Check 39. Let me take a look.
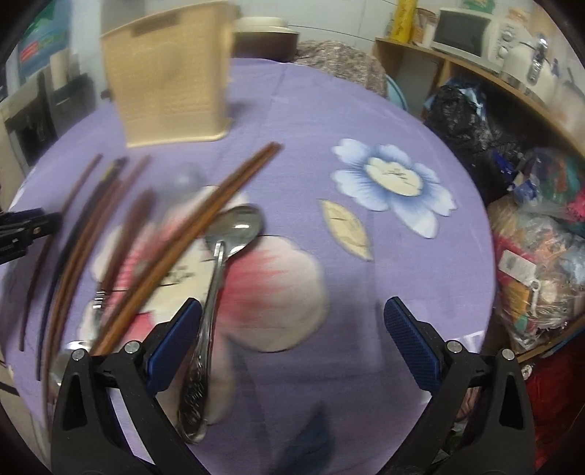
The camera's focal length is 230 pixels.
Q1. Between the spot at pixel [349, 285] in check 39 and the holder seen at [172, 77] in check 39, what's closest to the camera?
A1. spot at pixel [349, 285] in check 39

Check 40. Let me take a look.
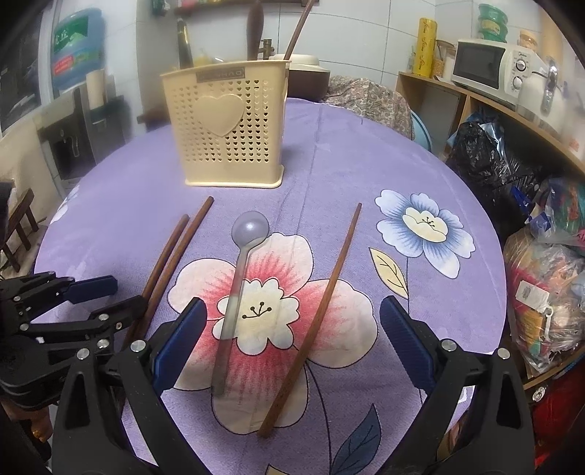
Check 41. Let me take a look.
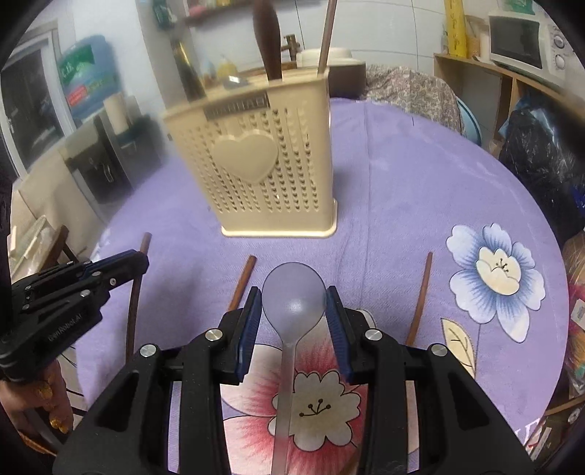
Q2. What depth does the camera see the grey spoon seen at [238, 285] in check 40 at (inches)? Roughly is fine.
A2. 7

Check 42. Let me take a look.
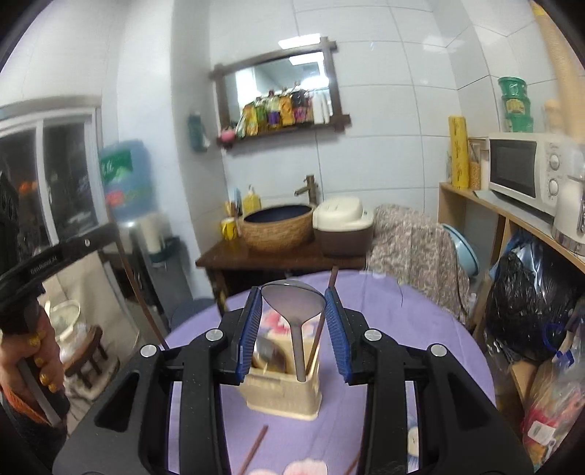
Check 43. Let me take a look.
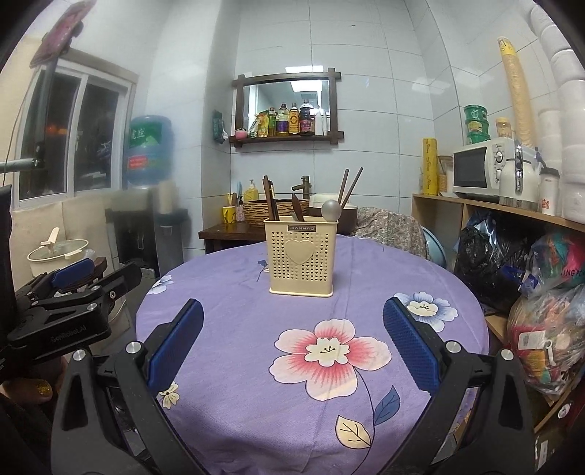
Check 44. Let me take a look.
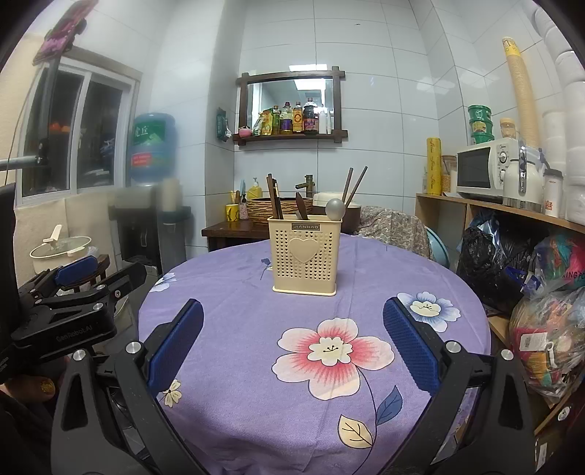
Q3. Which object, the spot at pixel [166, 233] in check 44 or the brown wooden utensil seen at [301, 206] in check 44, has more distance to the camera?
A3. spot at pixel [166, 233] in check 44

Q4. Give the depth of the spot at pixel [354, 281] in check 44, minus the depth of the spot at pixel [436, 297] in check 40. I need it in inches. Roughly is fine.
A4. 13

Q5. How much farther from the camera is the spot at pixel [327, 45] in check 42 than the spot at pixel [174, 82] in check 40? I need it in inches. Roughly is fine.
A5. 28

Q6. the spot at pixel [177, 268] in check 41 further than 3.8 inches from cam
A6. Yep.

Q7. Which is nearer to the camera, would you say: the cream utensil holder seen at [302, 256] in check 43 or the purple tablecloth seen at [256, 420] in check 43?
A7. purple tablecloth

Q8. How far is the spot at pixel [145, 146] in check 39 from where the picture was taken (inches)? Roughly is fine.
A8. 8

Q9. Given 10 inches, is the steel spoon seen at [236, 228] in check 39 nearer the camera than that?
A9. Yep.

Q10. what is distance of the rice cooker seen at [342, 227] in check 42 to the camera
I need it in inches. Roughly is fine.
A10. 31

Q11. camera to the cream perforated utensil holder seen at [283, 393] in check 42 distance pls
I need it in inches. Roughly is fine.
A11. 10

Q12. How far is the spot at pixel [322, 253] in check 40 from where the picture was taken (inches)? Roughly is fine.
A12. 8

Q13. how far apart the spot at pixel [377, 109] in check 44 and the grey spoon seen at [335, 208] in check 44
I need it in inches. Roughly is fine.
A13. 51

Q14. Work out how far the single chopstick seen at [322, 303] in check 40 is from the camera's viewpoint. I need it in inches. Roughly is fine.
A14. 7

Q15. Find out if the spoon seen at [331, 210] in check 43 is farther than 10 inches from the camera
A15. Yep.

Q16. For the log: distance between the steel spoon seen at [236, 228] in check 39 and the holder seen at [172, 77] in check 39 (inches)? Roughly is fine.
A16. 7

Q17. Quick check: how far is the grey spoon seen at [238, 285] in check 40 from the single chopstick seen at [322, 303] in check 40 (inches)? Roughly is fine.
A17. 3

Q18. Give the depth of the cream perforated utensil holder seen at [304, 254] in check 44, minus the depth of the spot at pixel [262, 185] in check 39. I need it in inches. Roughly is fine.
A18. 10

